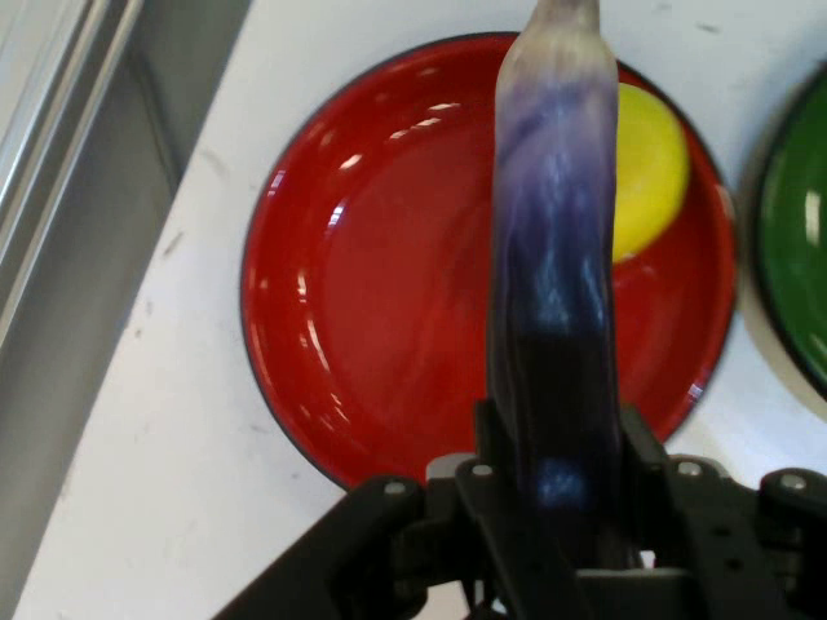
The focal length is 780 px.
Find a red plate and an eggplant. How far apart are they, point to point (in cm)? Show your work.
Red plate: at (366, 277), depth: about 42.8 cm
Eggplant: at (552, 375), depth: about 15.5 cm
Difference in the image plane: about 6.2 cm
Depth difference = 42.8 - 15.5 = 27.3 cm
Distance = sqrt(difference in the image plane^2 + depth difference^2) = sqrt(6.2^2 + 27.3^2) = 28.0 cm
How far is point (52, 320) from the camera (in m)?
0.653
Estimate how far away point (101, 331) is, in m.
0.741
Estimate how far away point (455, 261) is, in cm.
41.6
